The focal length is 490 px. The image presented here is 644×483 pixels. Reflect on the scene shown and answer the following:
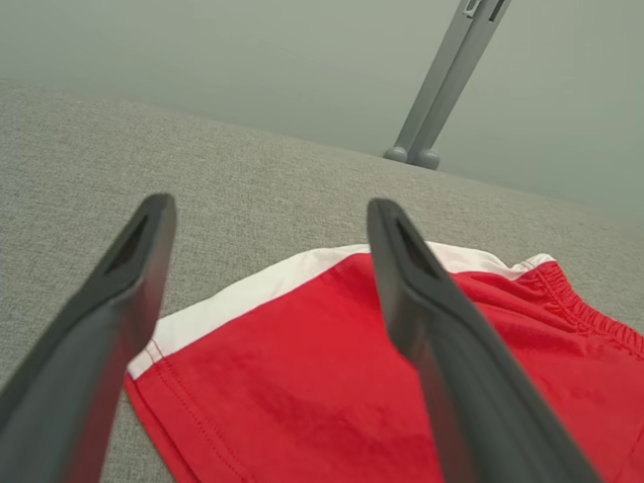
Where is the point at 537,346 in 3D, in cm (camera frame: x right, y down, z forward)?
(12.4, 6.0, 30.5)

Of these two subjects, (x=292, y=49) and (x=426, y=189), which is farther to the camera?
(x=292, y=49)

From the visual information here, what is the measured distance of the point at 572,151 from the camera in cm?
73.0

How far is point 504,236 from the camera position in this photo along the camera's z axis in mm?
390

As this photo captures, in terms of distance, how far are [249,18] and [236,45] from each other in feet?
0.125

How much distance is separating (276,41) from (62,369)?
58.4cm

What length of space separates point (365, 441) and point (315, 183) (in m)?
0.192

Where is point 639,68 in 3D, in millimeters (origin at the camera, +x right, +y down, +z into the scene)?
(411, -226, 649)

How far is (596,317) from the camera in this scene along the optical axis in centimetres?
33.9

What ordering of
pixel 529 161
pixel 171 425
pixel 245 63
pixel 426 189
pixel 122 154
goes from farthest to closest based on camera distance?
1. pixel 529 161
2. pixel 245 63
3. pixel 426 189
4. pixel 122 154
5. pixel 171 425

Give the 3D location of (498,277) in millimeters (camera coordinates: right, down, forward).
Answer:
(114, 22, 336)

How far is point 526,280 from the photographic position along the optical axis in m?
0.343

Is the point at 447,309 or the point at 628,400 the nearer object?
the point at 447,309

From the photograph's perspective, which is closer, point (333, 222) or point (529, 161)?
point (333, 222)

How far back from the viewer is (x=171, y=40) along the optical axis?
21.57 inches

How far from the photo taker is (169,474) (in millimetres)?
188

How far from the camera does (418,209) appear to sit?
37.9 cm

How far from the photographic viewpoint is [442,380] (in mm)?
80

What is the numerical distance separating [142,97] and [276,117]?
185mm

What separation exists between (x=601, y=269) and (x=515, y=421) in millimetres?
378

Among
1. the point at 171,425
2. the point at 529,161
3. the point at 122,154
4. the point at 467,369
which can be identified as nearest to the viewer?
the point at 467,369

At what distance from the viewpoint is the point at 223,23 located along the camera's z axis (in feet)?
1.803

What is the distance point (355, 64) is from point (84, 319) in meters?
0.615
